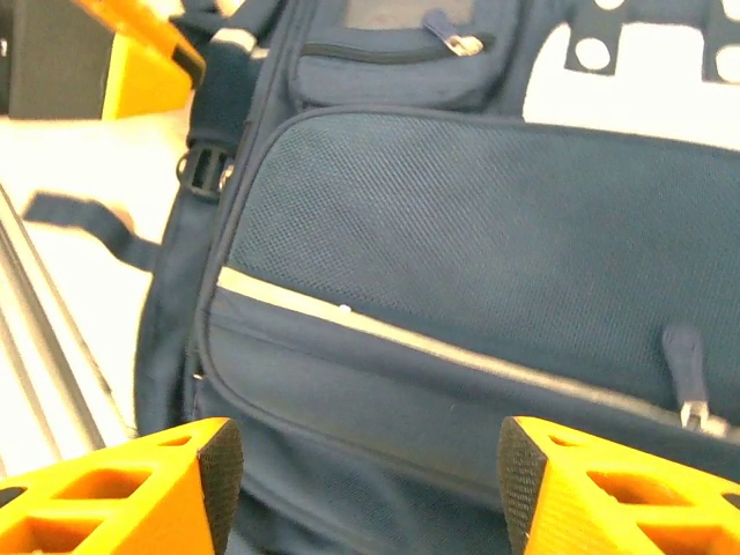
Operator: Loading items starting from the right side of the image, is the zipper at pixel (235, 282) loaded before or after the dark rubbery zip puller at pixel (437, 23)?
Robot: after
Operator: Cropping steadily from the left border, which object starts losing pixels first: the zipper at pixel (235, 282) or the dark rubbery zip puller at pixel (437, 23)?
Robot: the zipper
